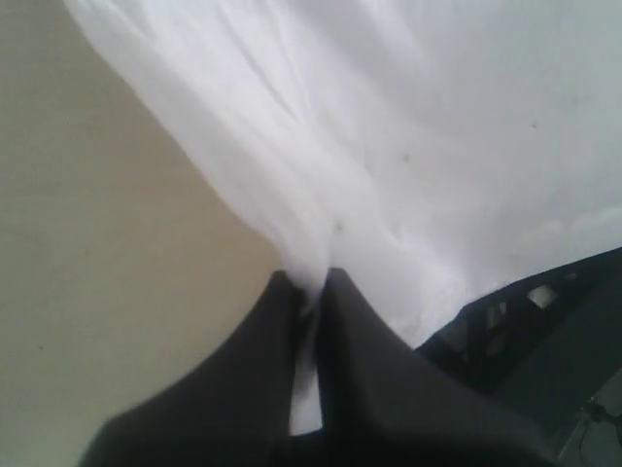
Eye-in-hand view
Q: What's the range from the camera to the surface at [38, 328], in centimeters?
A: 18.4 cm
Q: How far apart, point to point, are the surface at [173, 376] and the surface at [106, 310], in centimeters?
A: 4.4 cm
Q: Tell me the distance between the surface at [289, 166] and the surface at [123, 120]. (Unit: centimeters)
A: 7.9 cm
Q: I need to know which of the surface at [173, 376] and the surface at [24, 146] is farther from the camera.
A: the surface at [173, 376]
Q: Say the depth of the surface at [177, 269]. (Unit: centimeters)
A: 21.1 cm
